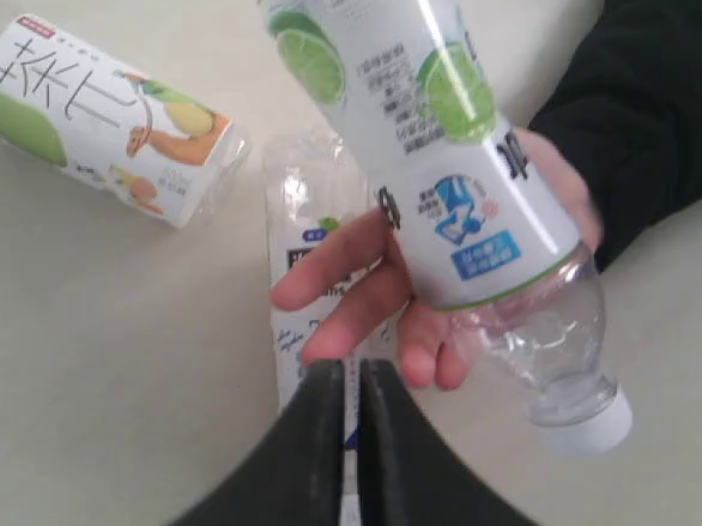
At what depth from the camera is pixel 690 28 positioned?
13.33 inches

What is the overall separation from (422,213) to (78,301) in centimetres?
21.6

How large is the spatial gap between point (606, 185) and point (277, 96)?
0.666 ft

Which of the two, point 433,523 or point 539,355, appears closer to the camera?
point 433,523

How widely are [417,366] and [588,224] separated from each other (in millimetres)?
127

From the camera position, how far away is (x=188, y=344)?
0.34 meters

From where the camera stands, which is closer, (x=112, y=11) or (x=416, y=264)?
(x=416, y=264)

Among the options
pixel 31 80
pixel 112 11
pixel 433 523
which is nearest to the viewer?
pixel 433 523

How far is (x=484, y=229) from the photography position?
192 mm

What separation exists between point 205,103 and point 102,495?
22.6 cm

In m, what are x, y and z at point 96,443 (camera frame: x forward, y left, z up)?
(0.314, 0.133, -0.094)

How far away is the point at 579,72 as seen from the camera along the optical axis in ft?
1.14

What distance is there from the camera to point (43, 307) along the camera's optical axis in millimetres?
317

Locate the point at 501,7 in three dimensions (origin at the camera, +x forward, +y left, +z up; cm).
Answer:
(43.6, -11.2, 19.0)

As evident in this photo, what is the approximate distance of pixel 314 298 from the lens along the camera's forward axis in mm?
239

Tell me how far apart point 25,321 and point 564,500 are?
0.33 meters

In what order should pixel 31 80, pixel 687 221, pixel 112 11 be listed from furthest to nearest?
1. pixel 687 221
2. pixel 112 11
3. pixel 31 80

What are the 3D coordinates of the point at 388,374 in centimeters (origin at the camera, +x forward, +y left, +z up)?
(10.7, -0.7, -2.0)

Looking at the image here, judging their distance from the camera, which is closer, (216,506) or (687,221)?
(216,506)

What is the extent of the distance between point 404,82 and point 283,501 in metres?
0.14

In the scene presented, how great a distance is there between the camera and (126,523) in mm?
313

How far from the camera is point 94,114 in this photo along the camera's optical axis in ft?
0.92

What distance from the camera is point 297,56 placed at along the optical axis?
185 mm
